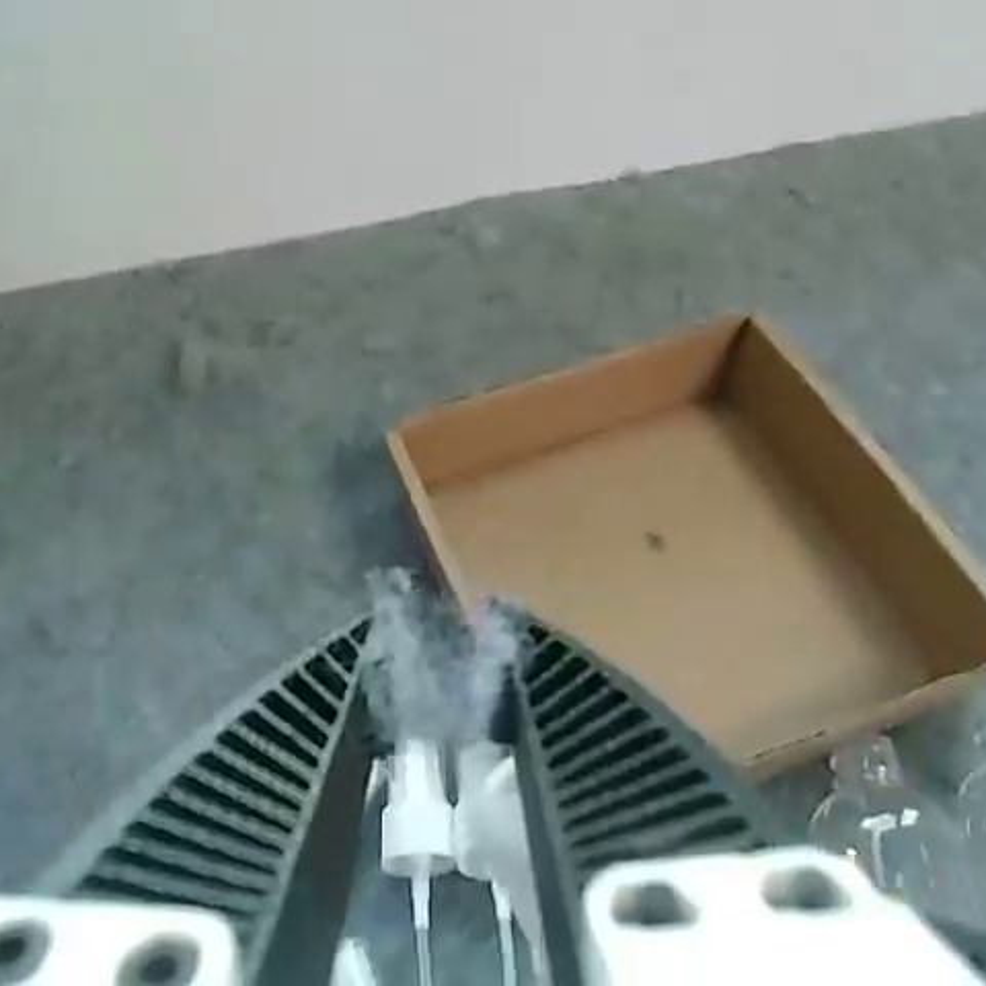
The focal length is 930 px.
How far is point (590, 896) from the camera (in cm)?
7.8
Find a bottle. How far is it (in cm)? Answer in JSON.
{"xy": [876, 820], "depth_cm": 28.4}
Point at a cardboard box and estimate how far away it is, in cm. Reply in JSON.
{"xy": [678, 498], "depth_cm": 35.5}
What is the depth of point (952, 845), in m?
0.278
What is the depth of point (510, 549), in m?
0.345
